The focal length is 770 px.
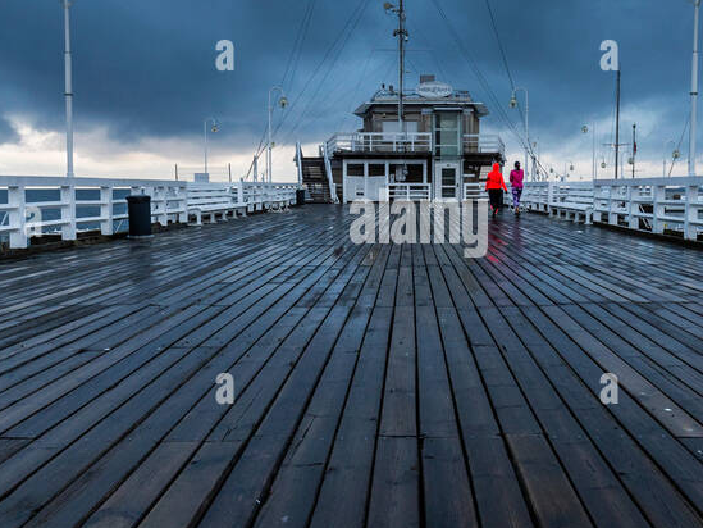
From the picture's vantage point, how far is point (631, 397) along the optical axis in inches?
156

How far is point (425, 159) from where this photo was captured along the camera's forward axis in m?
37.7

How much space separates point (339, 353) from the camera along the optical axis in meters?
5.22

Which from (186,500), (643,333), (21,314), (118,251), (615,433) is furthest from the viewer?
(118,251)

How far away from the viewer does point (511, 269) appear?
401 inches

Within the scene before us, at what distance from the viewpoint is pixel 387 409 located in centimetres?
386

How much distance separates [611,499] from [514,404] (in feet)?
4.01

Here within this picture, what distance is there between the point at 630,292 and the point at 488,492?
18.9 ft

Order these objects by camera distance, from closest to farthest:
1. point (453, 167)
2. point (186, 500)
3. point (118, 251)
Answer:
point (186, 500) → point (118, 251) → point (453, 167)

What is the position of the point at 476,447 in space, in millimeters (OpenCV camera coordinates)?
(546, 793, 3241)

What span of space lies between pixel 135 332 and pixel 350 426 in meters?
3.03

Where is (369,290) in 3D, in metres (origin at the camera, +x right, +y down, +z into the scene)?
(0.22, 0.29, 8.39)

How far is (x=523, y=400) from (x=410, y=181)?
3521 cm

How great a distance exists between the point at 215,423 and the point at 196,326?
9.04ft

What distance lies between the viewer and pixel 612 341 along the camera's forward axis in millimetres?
5438

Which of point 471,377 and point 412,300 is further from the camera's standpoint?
point 412,300

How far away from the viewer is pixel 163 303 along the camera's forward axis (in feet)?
25.2

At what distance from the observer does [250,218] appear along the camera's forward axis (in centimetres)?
2684

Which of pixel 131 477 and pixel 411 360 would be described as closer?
pixel 131 477

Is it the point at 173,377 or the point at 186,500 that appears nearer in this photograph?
the point at 186,500

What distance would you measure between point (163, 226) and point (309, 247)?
7737mm

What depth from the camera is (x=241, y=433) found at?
353 cm

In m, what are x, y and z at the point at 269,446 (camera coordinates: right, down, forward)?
(-0.34, 0.79, 3.34)
